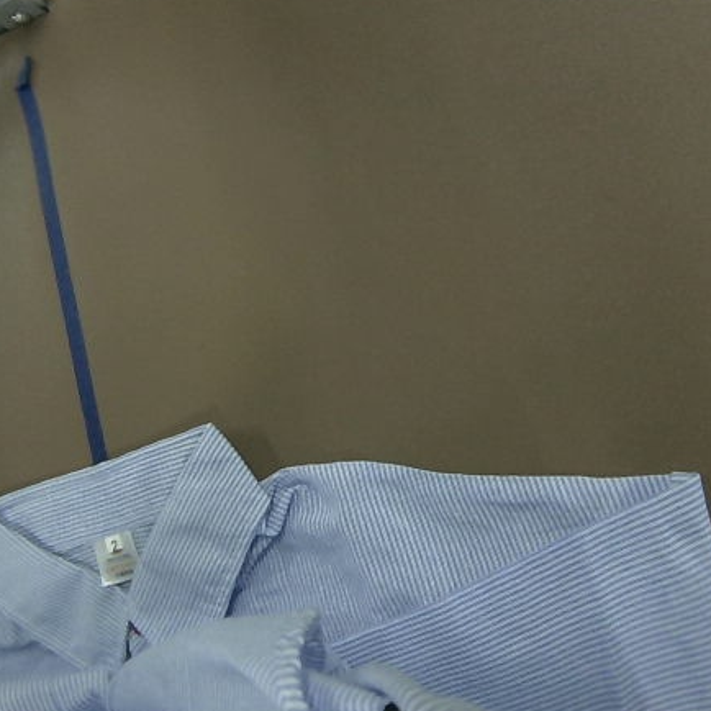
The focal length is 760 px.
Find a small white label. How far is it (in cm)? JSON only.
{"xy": [117, 554], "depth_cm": 38.8}
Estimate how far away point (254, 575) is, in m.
0.363
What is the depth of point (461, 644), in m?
0.321
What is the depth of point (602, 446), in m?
0.302
